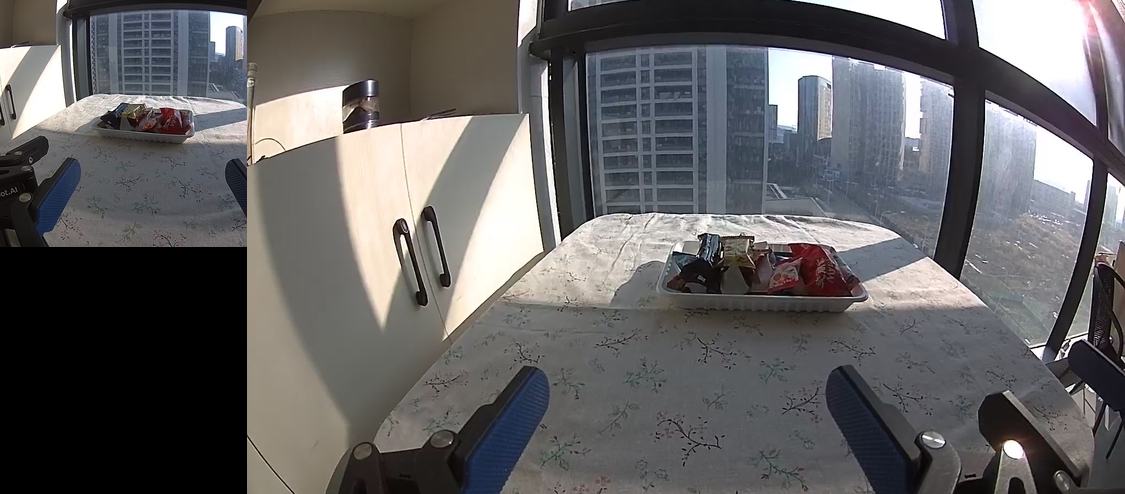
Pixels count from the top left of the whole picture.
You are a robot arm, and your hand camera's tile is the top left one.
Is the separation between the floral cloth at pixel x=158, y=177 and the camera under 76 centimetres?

Yes.

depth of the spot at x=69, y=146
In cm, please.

~44.7 centimetres.

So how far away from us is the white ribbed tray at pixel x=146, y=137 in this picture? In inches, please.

~17.2 inches.

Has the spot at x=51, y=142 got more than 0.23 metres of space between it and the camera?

Yes.

